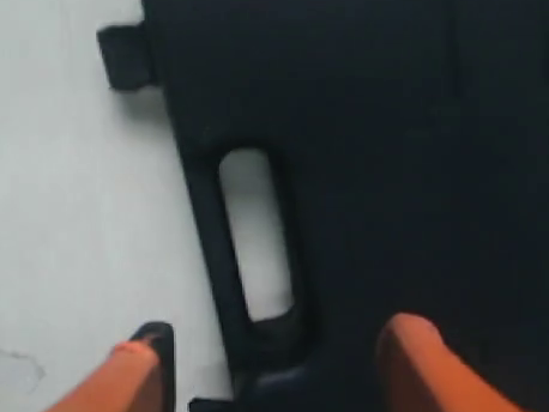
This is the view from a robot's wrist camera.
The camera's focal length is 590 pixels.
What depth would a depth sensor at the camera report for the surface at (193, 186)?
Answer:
Looks like 24.2 cm.
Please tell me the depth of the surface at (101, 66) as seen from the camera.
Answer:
Depth: 25.4 cm.
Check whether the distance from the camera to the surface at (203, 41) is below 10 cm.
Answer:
no
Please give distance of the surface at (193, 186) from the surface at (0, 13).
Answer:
About 10.5 cm apart.
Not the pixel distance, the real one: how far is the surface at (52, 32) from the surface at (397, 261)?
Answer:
Roughly 17.2 cm in a straight line.
